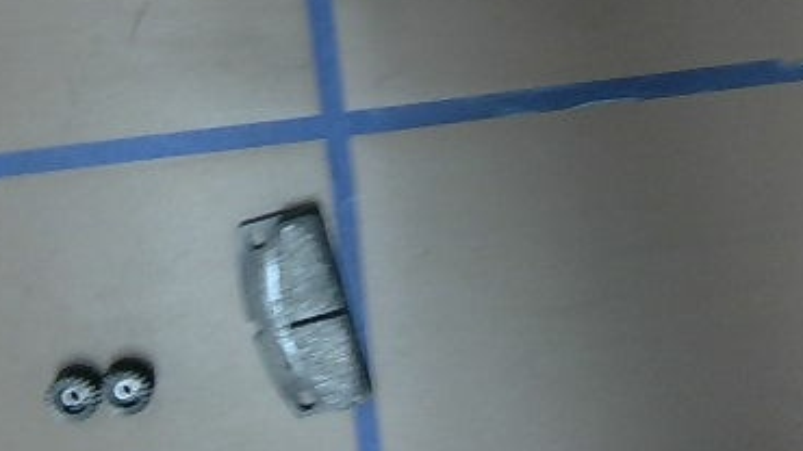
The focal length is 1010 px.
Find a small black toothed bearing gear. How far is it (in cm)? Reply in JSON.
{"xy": [74, 393], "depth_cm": 42.5}
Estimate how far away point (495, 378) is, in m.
0.432
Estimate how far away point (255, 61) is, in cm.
39.4
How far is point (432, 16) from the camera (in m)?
0.391
